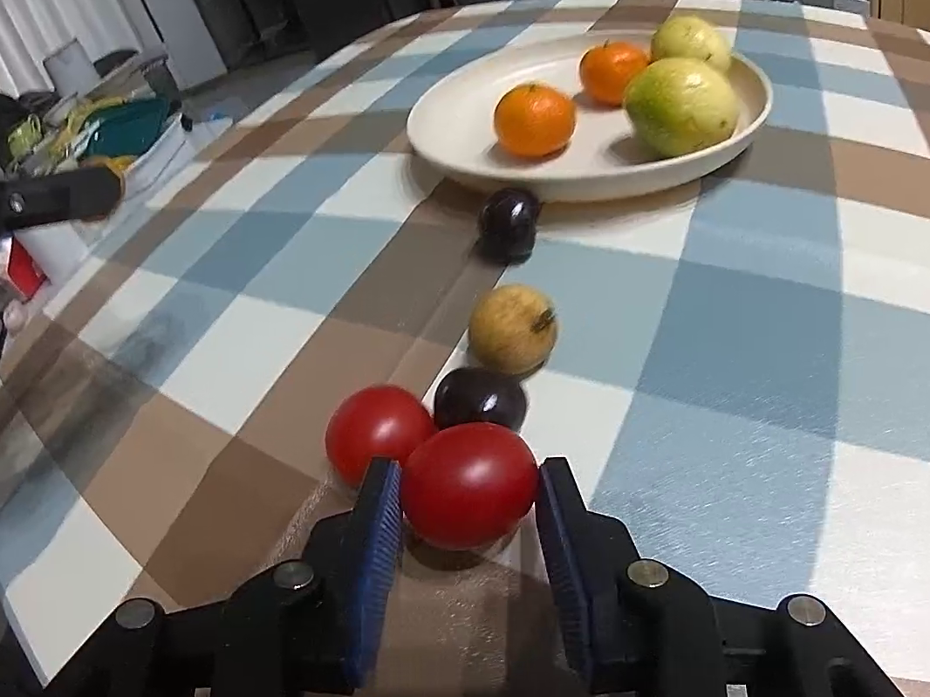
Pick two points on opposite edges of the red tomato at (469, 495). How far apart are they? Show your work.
Physical span ≈ 3.1 cm
Edges: (469, 421), (469, 550)
Span in pixels = 550 − 421 = 129 px
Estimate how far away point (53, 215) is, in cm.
14.0
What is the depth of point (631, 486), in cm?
14.1
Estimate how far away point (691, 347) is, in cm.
16.6
